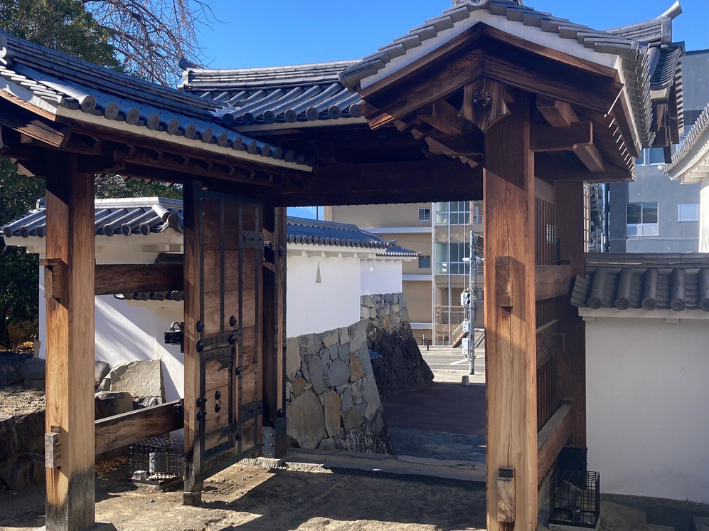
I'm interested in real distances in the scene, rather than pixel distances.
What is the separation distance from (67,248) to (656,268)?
5.36 meters

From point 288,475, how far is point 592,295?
370 cm

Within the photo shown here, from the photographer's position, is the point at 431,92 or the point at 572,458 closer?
the point at 431,92

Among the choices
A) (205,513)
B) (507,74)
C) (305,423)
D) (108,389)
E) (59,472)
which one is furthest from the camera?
(305,423)

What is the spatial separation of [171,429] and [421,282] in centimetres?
3572

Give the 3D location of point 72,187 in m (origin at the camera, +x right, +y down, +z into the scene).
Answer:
(-2.14, -0.59, 4.88)

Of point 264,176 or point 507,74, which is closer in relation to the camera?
point 507,74

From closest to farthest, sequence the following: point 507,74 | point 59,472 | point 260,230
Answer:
point 507,74, point 59,472, point 260,230

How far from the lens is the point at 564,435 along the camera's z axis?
5827mm

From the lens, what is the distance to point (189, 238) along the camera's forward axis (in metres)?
5.98

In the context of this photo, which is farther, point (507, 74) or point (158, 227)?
point (158, 227)

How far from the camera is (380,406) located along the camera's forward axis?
49.2 feet

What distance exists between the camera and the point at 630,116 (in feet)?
13.7

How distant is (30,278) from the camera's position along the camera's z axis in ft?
35.7

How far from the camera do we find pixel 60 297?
191 inches

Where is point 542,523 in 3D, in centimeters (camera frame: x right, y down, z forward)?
(158, 217, 541)

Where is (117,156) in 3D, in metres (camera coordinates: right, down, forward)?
(-1.77, -0.81, 4.80)

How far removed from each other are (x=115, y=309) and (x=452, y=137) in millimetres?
5723

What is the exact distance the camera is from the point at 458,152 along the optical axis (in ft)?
14.7

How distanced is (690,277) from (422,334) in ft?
114

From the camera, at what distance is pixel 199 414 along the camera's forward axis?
19.6 ft

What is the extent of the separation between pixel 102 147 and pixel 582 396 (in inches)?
189

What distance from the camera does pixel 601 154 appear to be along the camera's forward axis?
5.31 m
